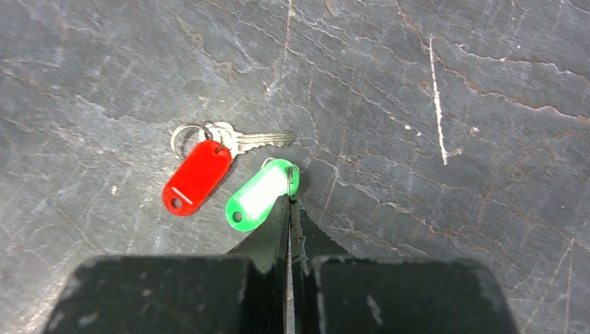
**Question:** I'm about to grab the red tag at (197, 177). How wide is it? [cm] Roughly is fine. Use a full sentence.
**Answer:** The real width of the red tag at (197, 177) is roughly 2 cm.

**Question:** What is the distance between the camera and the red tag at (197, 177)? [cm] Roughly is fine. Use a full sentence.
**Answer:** The red tag at (197, 177) lies at roughly 16 cm from the camera.

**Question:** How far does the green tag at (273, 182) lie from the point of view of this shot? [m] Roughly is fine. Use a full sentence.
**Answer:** The camera is separated from the green tag at (273, 182) by 0.16 m.

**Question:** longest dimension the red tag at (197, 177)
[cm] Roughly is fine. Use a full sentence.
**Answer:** In real life, the red tag at (197, 177) is about 5 cm long.

